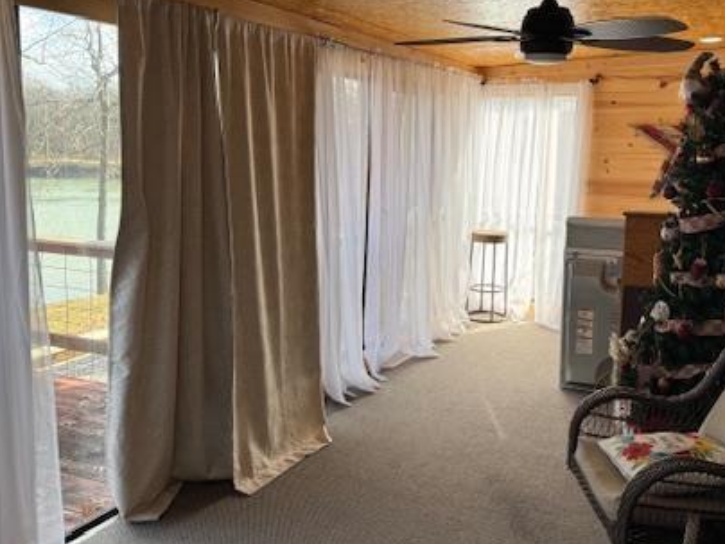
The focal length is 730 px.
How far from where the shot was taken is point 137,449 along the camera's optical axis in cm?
313

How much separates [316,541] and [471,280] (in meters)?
4.18

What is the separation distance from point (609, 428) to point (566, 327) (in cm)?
195

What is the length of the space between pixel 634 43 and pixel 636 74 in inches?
125

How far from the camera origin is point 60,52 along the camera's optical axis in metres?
2.84

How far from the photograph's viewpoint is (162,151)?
3.06m

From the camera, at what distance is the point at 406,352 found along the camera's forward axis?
543cm

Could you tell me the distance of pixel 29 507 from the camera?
2649mm

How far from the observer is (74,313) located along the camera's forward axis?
3.20 m

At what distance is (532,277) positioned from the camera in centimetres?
646

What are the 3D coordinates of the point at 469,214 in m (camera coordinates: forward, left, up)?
(6.24, -0.93, 0.50)

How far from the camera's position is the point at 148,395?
10.4 ft

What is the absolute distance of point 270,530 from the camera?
10.0 ft

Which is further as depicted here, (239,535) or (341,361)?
(341,361)

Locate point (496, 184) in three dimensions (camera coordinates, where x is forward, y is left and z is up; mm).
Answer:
(6435, -1202, 789)

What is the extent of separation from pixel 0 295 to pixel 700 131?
8.86 feet

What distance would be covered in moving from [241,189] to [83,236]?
2.34 feet

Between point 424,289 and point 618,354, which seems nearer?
point 618,354

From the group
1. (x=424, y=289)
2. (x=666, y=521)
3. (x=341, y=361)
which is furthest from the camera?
(x=424, y=289)

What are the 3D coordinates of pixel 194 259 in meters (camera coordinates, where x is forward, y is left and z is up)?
(3.26, 0.74, 0.06)

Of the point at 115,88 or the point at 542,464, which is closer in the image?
the point at 115,88

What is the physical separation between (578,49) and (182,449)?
403cm

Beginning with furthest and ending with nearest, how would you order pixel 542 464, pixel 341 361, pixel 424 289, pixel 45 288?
pixel 424 289
pixel 341 361
pixel 542 464
pixel 45 288
